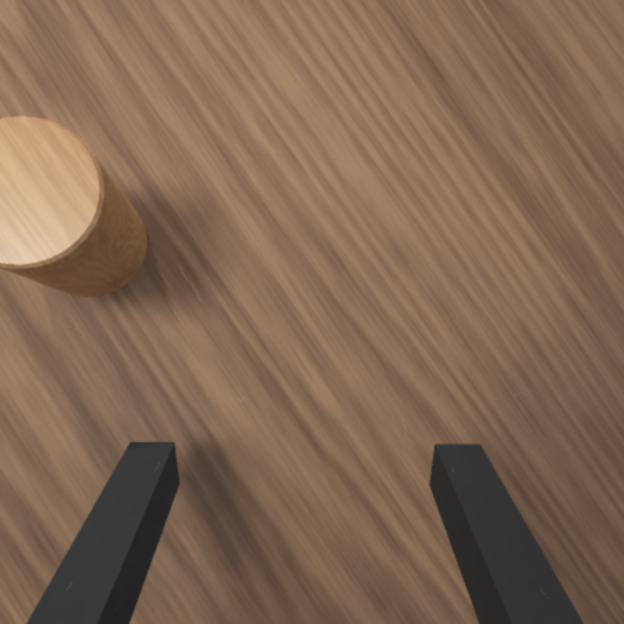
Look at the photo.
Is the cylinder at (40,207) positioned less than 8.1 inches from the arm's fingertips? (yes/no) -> Yes.
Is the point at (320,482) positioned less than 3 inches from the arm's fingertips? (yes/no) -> Yes.
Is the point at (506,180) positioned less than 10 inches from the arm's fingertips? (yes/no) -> Yes.
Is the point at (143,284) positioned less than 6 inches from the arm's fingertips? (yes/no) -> Yes.
